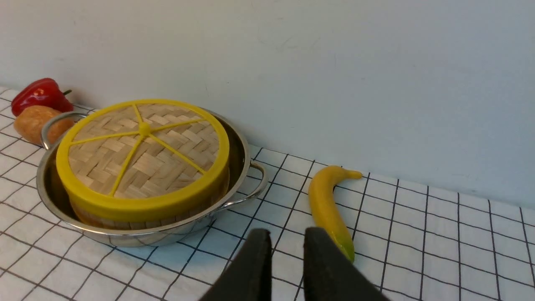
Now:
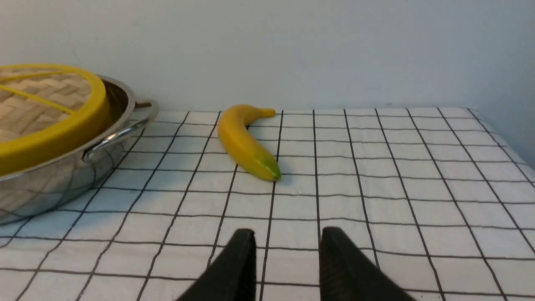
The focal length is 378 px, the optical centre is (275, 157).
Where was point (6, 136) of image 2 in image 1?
[156, 191]
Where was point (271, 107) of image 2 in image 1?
[359, 171]
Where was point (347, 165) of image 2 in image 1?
[415, 259]
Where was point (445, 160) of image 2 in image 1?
[508, 278]
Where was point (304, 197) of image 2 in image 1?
hidden
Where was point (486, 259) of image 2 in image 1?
out of view
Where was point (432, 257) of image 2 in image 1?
out of view
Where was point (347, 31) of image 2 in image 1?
[451, 126]
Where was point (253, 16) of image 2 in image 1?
[365, 95]
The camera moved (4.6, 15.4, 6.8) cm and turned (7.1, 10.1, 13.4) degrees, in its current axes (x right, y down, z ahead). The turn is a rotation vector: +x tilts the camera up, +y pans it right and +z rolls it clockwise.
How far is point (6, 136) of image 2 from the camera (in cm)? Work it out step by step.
Same point in image 1: (156, 191)
Lens distortion: small
Without the rotation = (156, 191) rotated by (-7.1, -10.1, -13.4) degrees = (93, 281)
Parallax in y = 281 − 136 = 145 px
Pixels from centre = 281 − 157 = 124 px
Depth = (focal length × move down − pixels from centre × move ahead) ÷ parallax = (378 × 15.4 − 124 × 6.8) ÷ 145 = (5821.2 − 843.2) ÷ 145 = 4978 ÷ 145 = 34.3 cm
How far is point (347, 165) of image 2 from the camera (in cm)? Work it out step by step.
Same point in image 1: (415, 259)
Lens distortion: small
Without the rotation = (415, 259) rotated by (-7.1, -10.1, -13.4) degrees = (372, 276)
Parallax in y = 276 − 165 = 111 px
Pixels from centre = 276 − 157 = 119 px
Depth = (focal length × move down − pixels from centre × move ahead) ÷ parallax = (378 × 15.4 − 119 × 6.8) ÷ 111 = (5821.2 − 809.2) ÷ 111 = 5012 ÷ 111 = 45.2 cm
